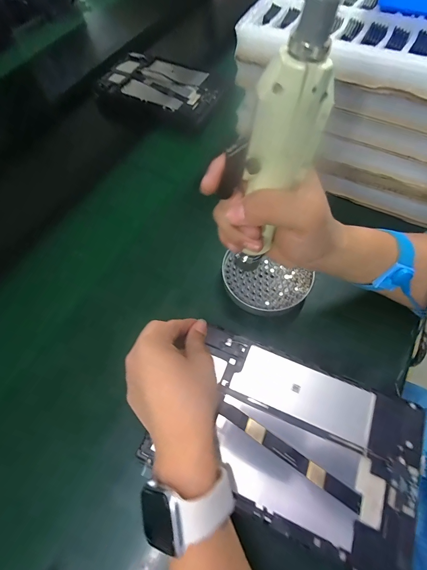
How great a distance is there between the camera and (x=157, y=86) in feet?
1.784

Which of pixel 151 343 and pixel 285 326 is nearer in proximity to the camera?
pixel 151 343

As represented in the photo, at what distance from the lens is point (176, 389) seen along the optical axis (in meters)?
0.239

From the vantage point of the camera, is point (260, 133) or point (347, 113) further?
point (347, 113)

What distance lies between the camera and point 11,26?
2.254ft

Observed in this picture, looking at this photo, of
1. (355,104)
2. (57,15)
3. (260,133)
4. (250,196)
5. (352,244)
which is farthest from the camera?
(57,15)

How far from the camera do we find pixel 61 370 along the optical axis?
1.136ft

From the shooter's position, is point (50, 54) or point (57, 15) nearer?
point (57, 15)

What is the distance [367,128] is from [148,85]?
41.8 centimetres

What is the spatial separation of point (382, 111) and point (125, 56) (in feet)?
1.762

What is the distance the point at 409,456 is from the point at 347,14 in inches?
18.47

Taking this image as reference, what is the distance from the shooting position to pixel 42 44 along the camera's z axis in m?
0.666

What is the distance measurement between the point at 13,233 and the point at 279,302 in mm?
589

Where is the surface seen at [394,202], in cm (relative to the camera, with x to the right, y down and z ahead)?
(25.5, -11.6, 40.4)

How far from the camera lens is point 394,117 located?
0.317m

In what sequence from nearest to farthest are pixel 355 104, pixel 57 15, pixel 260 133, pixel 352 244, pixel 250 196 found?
pixel 260 133 < pixel 250 196 < pixel 352 244 < pixel 355 104 < pixel 57 15

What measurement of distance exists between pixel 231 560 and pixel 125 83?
0.706 m

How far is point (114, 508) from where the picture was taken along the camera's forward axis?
27.9 cm

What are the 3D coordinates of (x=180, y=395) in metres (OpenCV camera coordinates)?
(-0.027, 0.091, 0.238)

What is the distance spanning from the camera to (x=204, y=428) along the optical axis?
228 mm

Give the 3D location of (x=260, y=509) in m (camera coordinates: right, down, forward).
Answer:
(0.041, 0.197, 0.252)

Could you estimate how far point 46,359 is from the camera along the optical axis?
349 mm

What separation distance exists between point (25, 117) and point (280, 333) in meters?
0.638
